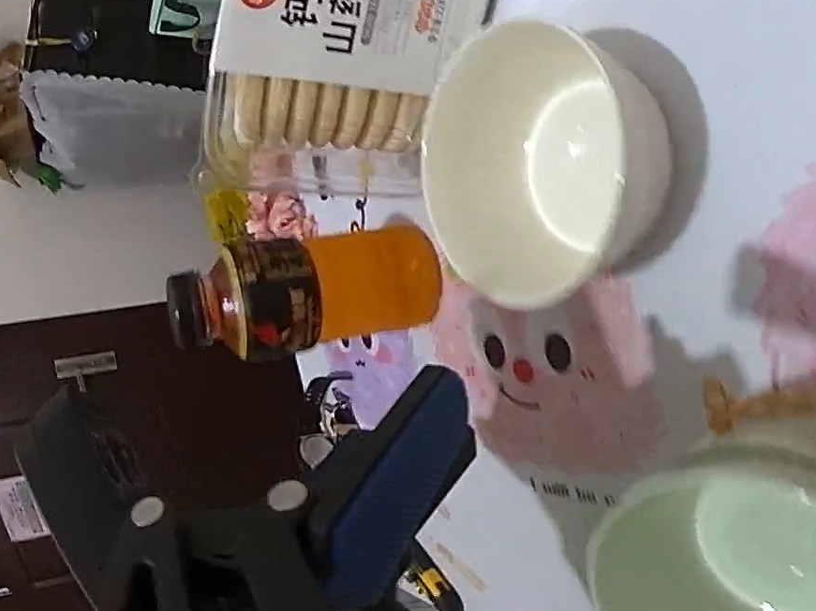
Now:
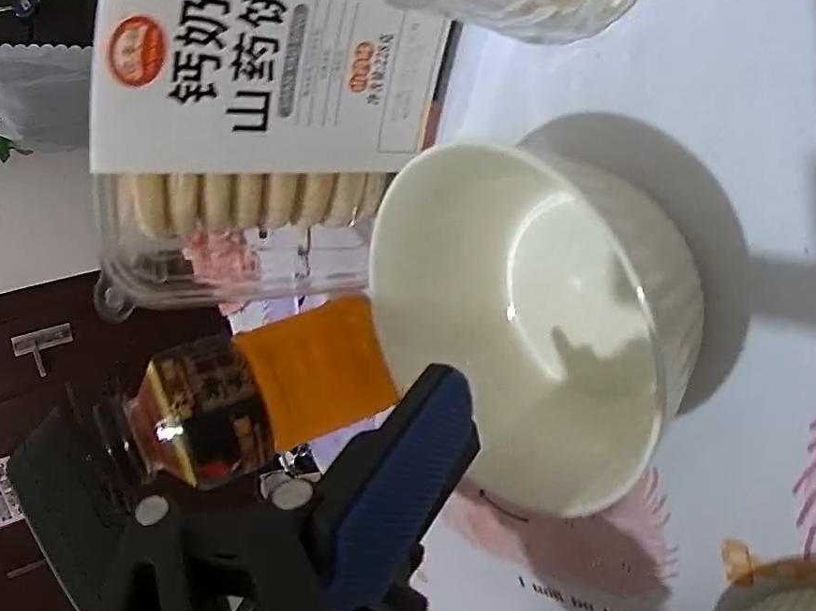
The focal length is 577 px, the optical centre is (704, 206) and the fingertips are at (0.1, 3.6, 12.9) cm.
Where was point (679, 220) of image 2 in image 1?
[655, 93]
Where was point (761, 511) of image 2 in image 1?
[730, 340]
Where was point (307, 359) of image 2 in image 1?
[360, 266]
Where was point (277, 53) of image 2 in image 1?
out of view
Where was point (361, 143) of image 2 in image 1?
[421, 71]
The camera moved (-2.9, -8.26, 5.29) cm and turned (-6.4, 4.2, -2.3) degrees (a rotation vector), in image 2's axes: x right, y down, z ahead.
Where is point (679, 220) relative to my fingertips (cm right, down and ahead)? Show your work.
Match in image 1: (655, 93)
Lens distortion: small
With the camera's turn undone = (655, 93) rotated by (6.4, -4.2, 2.3) degrees = (616, 20)
Shift in y = 20 - 220 = -200 px
Pixels from centre = 20 - 206 = -186 px
Depth = (focal length * move down - pixels from centre * move ahead) / shift = (577 * (-8.26) - (-186) * 5.29) / (-200) = (-4766.02 - (-983.94)) / (-200) = -3782.08 / (-200) = 18.9 cm
Right of the camera = (x - centre x) * depth / focal length = (679 - 704) * 18.9 / 577 = -0.8 cm
Down from the camera = (y - centre y) * depth / focal length = (220 - 206) * 18.9 / 577 = 0.5 cm
Offset = (right, down, depth) - fingertips = (-0.8, 0.5, 18.9) - (0.1, 3.6, 12.9) = (-0.9, -3.1, 6.0) cm
Would the fingertips close on that exact spot? no
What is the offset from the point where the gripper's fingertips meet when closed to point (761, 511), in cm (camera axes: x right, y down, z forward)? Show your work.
Match in image 1: (730, 340)
Lens distortion: too large to triangulate
Depth by eye ≈ 19.0 cm
Right of the camera ≈ 2.1 cm
Down from the camera ≈ 11.2 cm
Offset = (right, down, depth) - fingertips = (2.1, 11.2, 19.0) - (0.1, 3.6, 12.9) = (2.0, 7.6, 6.1) cm
Would the fingertips close on that exact spot? no
